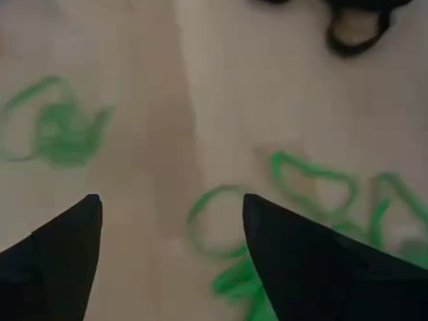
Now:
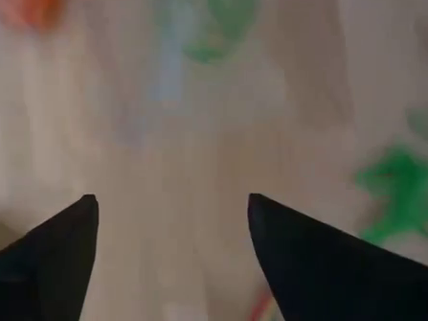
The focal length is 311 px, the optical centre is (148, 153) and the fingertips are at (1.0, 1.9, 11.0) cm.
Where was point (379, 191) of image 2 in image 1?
[235, 303]
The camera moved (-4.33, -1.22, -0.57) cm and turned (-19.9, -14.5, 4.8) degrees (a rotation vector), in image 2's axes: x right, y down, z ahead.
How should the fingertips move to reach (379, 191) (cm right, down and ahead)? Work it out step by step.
In image 1: (235, 303)
Lens distortion: small
Without the rotation = (235, 303) rotated by (19.9, 14.5, -4.8) degrees = (323, 183)
Shift in x = 323 - 379 = -56 px
Pixels from centre = 323 - 148 = 175 px
Depth = (focal length · move right - pixels from centre · move ahead) / shift = (311 · (-4.33) - 175 · (-0.57)) / (-56) = (-1346.63 - (-99.75)) / (-56) = -1246.88 / (-56) = 22.3 cm
Right of the camera ≈ 16.8 cm
Down from the camera ≈ 2.8 cm
From the fingertips = (right, down, depth) - fingertips = (16.8, 2.8, 22.3) - (1.0, 1.9, 11.0) = (15.8, 0.9, 11.3) cm
Between the fingers? no
